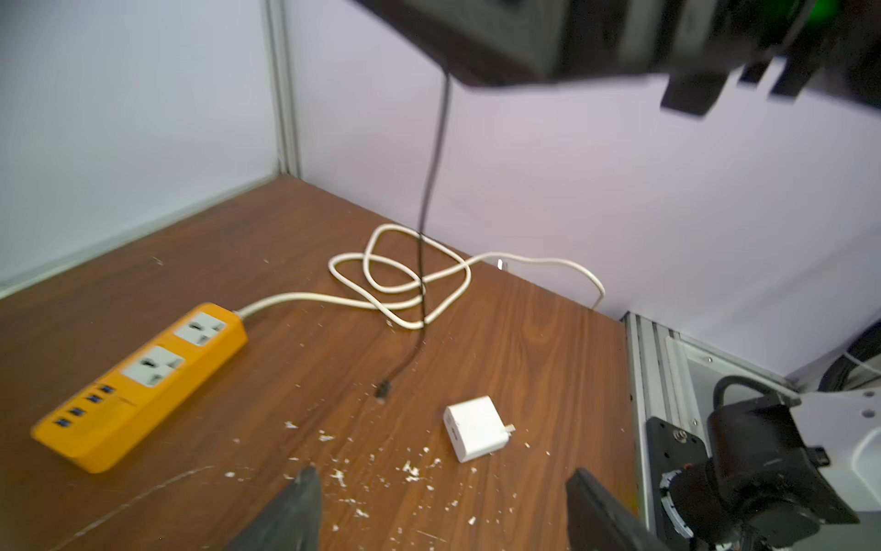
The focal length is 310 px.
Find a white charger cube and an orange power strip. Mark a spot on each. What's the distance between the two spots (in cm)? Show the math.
White charger cube: pixel (478, 433), depth ≈ 31.5 cm
Orange power strip: pixel (105, 419), depth ≈ 24.8 cm
Offset across the image ≈ 31.1 cm
Depth offset = 31.5 - 24.8 = 6.7 cm
Straight-line distance = √(offset across the image² + depth offset²) = √(31.1² + 6.7²) = 31.8 cm
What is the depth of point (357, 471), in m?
0.290
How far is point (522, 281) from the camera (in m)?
0.557
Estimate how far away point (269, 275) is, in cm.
43.3
